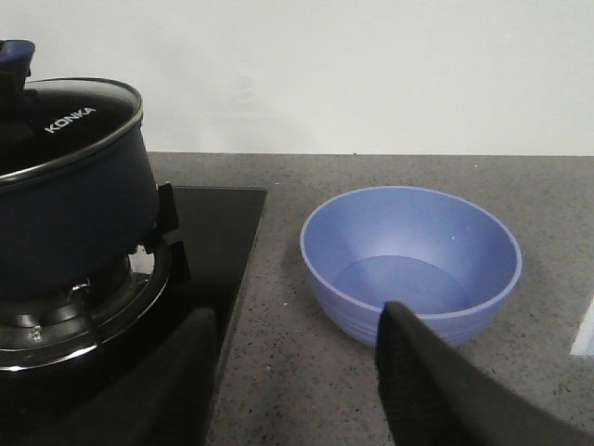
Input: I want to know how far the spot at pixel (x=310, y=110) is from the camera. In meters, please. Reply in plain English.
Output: The spot at pixel (x=310, y=110) sits 0.584 meters from the camera.
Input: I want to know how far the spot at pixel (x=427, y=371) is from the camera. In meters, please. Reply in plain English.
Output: The spot at pixel (x=427, y=371) sits 0.081 meters from the camera.
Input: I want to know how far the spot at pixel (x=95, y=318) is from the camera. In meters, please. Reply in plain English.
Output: The spot at pixel (x=95, y=318) sits 0.347 meters from the camera.
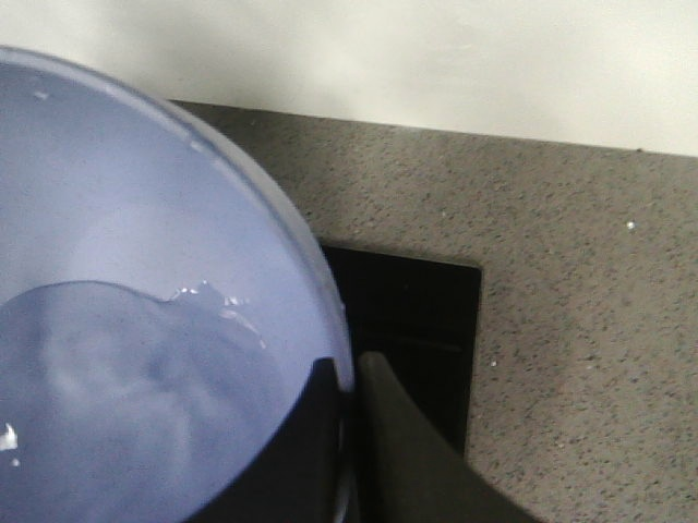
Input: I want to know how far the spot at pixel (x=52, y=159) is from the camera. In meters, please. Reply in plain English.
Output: The spot at pixel (x=52, y=159) sits 0.152 meters from the camera.
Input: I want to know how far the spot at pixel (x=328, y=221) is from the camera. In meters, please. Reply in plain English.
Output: The spot at pixel (x=328, y=221) sits 0.389 meters from the camera.
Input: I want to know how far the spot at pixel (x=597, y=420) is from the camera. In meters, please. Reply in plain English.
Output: The spot at pixel (x=597, y=420) sits 0.326 meters from the camera.
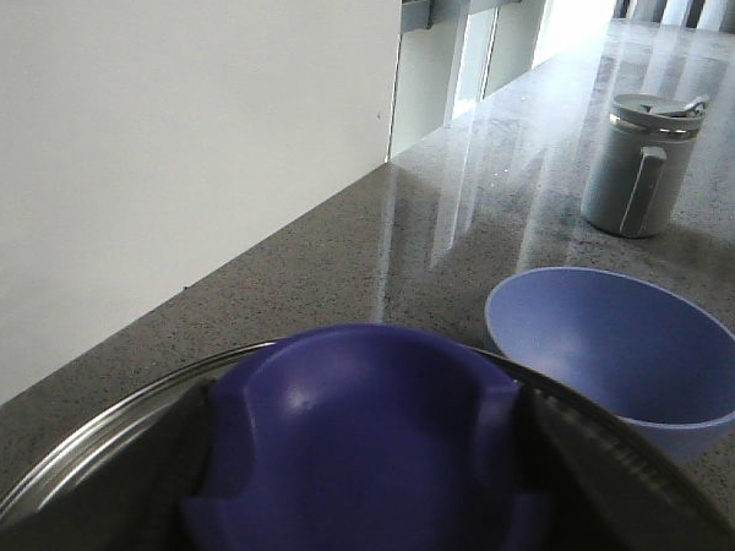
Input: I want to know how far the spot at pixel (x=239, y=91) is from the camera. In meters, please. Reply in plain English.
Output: The spot at pixel (x=239, y=91) sits 0.444 meters from the camera.
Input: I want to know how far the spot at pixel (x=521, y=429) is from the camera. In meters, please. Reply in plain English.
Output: The spot at pixel (x=521, y=429) sits 0.105 meters from the camera.
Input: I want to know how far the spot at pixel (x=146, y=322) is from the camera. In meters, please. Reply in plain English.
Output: The spot at pixel (x=146, y=322) sits 0.428 meters from the camera.
